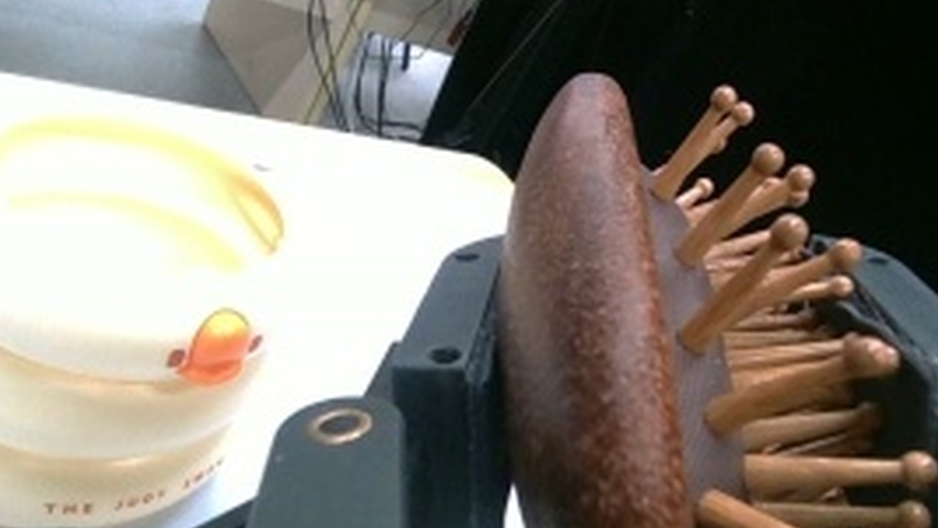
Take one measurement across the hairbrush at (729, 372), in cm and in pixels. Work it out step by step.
Physical size ≈ 4.4 cm
Endpoints: (506, 376), (898, 369)
Apparent size = √((898 − 506)² + (376 − 369)²) = 392 px
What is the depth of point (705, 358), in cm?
9.2
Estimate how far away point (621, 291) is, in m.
0.08
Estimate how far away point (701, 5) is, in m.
1.51
